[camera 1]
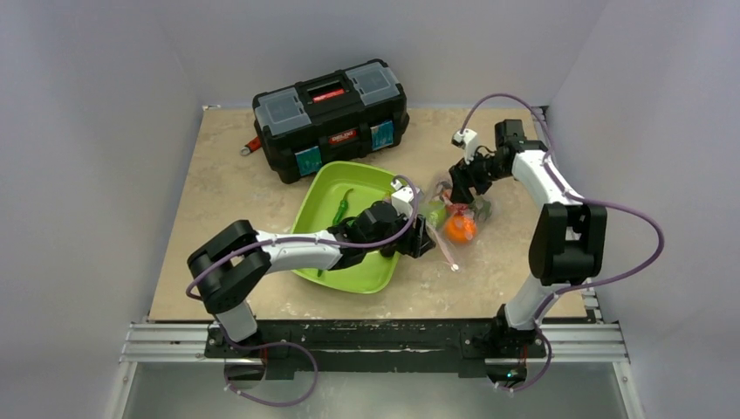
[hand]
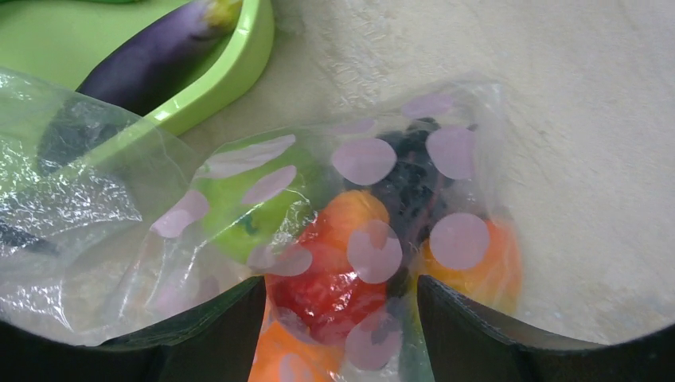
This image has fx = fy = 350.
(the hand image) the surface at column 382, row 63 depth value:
23.4 centimeters
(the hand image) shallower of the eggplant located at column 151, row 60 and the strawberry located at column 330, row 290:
the strawberry
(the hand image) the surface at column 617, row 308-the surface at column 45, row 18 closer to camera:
the surface at column 617, row 308
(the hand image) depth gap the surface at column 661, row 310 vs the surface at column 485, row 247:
7.2 centimeters
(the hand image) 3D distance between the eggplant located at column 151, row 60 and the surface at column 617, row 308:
33.8 centimeters
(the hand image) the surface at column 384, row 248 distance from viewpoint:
13.7 centimeters
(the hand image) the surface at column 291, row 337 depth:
14.1 centimeters
